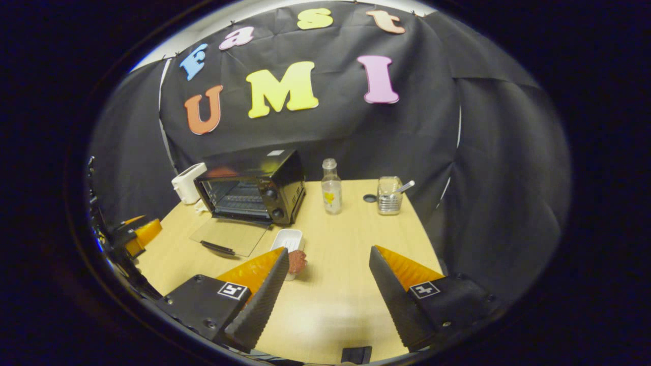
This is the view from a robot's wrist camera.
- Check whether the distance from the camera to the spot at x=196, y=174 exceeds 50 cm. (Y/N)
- Y.
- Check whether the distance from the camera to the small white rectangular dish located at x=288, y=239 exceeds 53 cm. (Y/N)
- N.
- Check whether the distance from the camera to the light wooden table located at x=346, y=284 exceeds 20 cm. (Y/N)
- Y.
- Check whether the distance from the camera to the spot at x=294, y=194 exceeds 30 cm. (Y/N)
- Y.
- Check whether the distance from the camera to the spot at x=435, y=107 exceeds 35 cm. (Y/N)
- Y.
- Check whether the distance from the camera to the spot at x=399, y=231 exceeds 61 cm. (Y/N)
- N.
